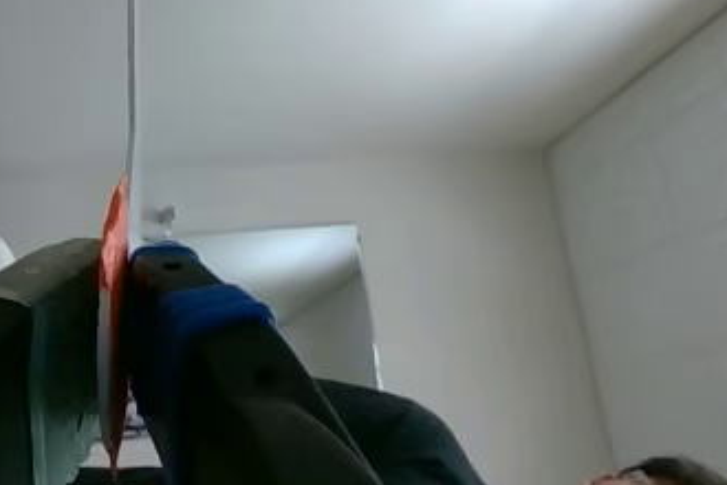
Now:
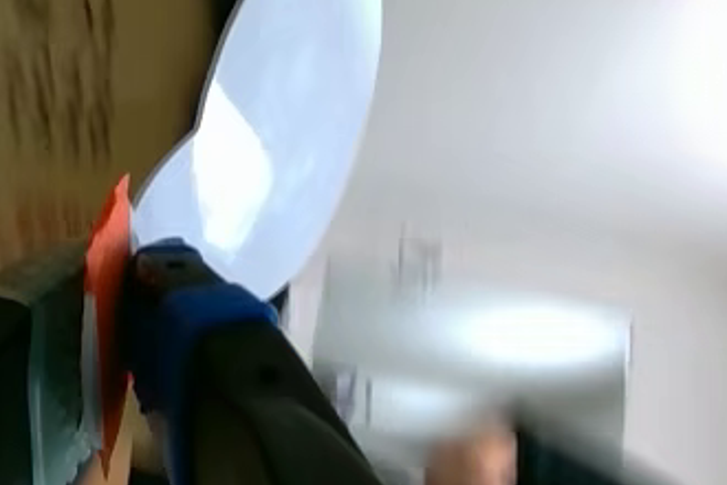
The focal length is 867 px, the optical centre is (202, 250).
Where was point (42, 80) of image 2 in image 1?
out of view
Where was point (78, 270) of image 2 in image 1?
on the gripper
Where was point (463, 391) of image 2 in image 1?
hidden
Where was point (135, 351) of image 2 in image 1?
on the gripper
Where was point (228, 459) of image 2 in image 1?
on the gripper
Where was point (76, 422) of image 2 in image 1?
on the gripper
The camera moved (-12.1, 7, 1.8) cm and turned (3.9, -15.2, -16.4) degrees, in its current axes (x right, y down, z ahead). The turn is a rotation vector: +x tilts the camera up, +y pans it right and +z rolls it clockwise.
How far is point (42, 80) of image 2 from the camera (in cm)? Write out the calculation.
Same point in image 1: out of view, so can't triangulate
Depth ≈ 14.1 cm
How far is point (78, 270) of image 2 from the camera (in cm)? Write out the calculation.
Same point in image 1: it moves with the camera, so can't triangulate
Depth ≈ 11.2 cm
